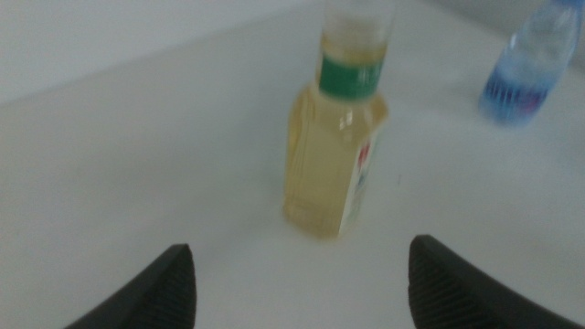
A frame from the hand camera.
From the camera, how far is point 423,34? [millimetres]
603mm.
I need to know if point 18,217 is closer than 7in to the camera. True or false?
False.
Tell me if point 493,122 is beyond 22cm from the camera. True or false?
True.
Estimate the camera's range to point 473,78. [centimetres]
52.4cm.
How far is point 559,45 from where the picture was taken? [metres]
0.405m.
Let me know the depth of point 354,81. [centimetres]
24.6cm.
